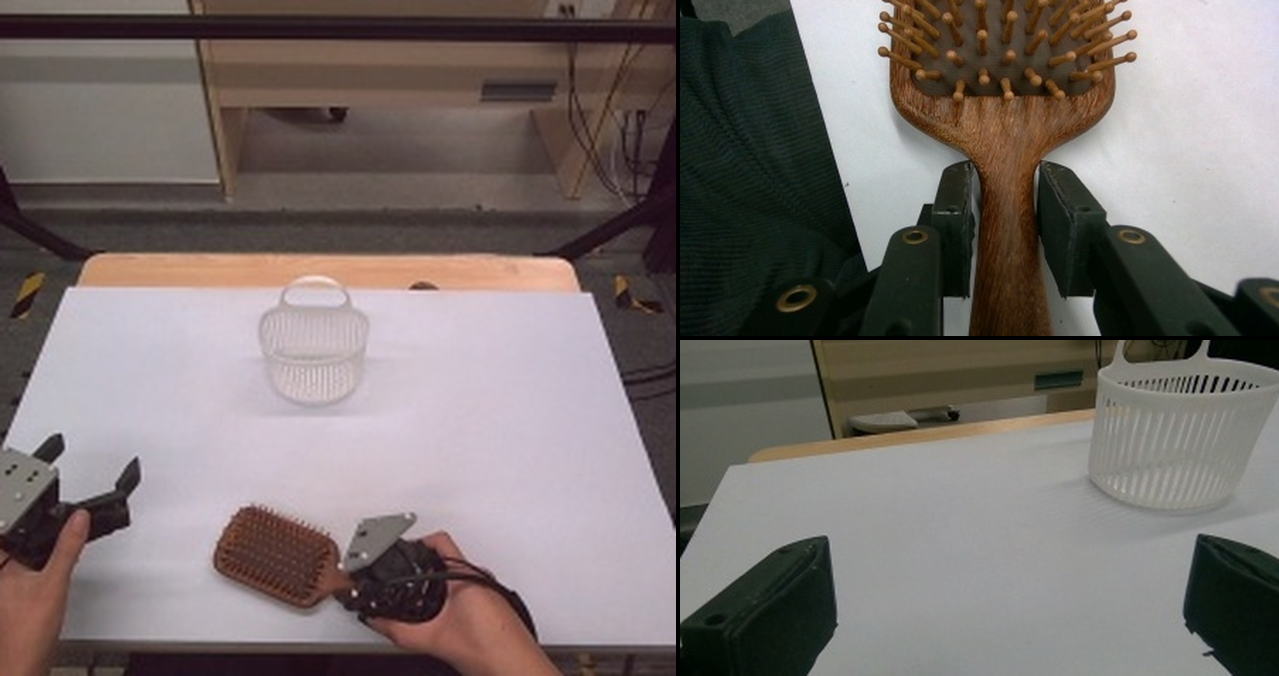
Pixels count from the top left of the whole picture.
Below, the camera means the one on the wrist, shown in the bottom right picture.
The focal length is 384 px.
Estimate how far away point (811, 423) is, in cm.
132.8
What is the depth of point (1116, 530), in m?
0.287
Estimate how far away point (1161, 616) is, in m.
0.217
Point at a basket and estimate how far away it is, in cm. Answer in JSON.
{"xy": [1179, 441], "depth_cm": 26.7}
